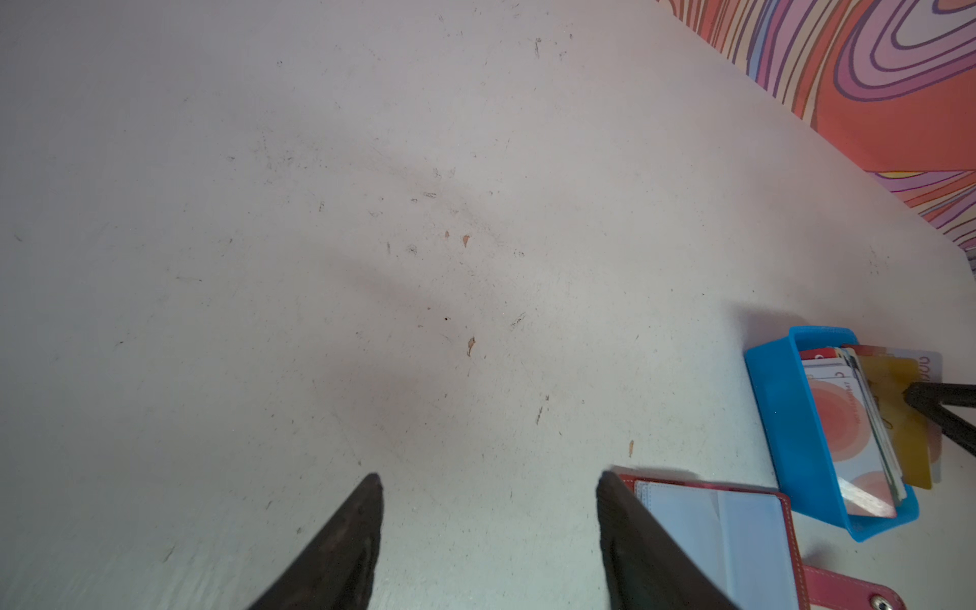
distance left right from fingers to the blue tray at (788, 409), in cm? Number only. Positive means right. -> 22.2
Would moving the gripper 9.5 cm in its pointing direction leave it still before the blue tray? (yes/no) -> Yes.
